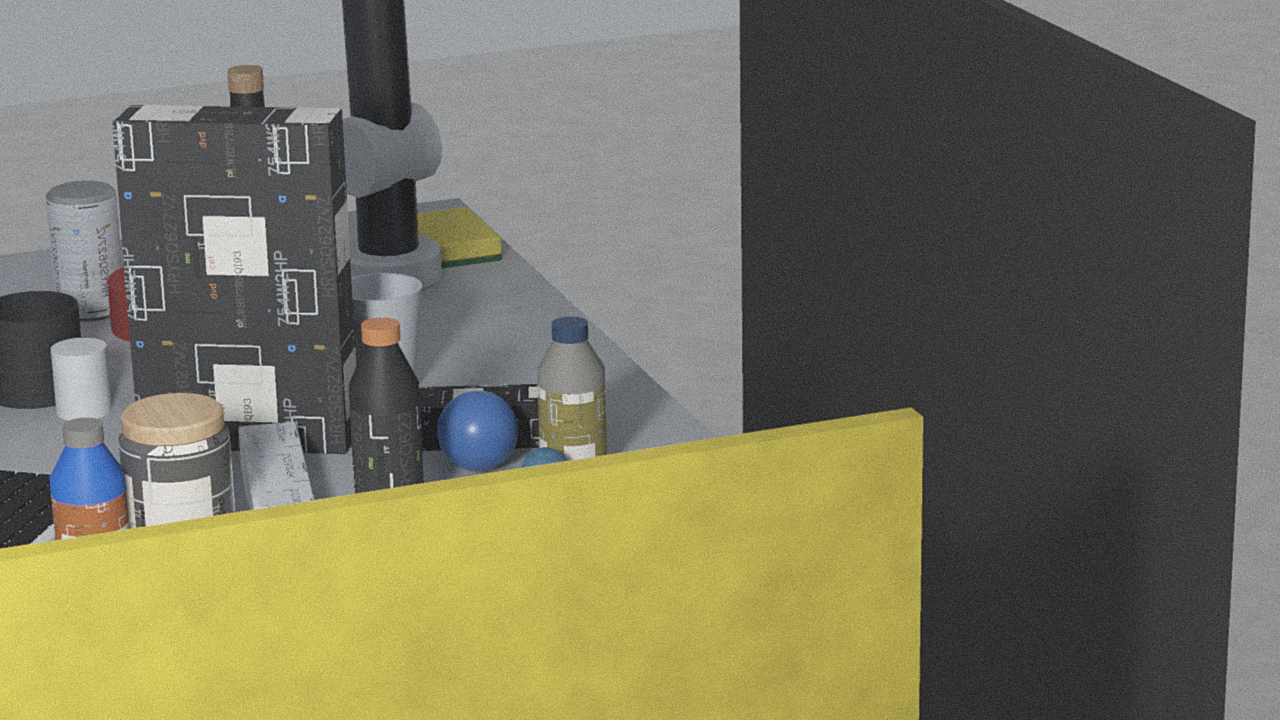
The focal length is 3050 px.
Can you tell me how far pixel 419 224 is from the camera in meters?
3.08

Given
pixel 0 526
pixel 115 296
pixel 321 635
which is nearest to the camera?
pixel 321 635

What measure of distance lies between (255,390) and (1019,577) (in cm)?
74.7

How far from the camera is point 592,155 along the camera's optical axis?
655.4 cm

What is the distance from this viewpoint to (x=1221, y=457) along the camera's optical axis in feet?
8.04

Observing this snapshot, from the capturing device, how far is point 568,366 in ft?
8.12

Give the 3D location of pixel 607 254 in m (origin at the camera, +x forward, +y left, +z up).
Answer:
(5.918, 0.063, 0.204)

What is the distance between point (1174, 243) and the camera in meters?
2.47

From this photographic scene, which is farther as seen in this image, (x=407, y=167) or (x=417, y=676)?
(x=407, y=167)

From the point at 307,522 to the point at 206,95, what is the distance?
5125mm

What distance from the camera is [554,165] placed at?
6.49 m

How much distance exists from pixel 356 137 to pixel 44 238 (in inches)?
130.17

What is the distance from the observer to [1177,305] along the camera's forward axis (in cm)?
247.5

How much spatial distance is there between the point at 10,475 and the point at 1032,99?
36.71 inches

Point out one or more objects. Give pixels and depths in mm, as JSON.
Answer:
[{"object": "box", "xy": [240, 263], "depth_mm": 2520}, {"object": "cylinder", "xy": [81, 378], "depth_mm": 2641}]

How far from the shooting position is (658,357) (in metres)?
5.37

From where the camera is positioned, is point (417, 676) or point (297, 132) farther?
point (297, 132)

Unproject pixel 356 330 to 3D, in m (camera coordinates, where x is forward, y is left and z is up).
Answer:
(2.656, 0.246, 0.026)
